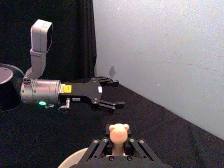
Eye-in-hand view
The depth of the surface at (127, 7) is 608 millimeters.
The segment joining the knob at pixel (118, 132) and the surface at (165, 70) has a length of 417 millimeters.
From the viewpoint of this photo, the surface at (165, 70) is 496 millimeters away.
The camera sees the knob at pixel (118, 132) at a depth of 137 millimeters.
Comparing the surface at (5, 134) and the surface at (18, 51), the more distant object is the surface at (18, 51).
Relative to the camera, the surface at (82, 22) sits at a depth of 874 millimeters.
